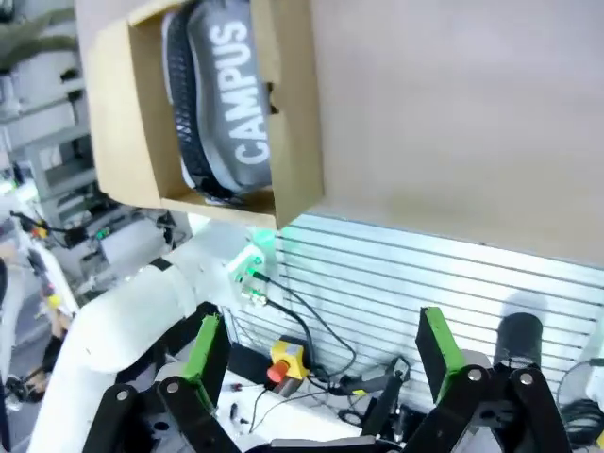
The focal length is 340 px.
- the pencil case at (222, 94) distance to camera (cm): 29.4
- closer one (the box at (297, 124), the spot at pixel (55, 264)): box at (297, 124)
- the spot at pixel (110, 119) depth (cm): 39.3
- the spot at pixel (142, 104) camera depth (cm): 34.9
- distance from camera to the spot at pixel (237, 217) (cm): 34.6
- the spot at pixel (167, 113) vs the spot at pixel (408, 202) farther: spot at pixel (167, 113)
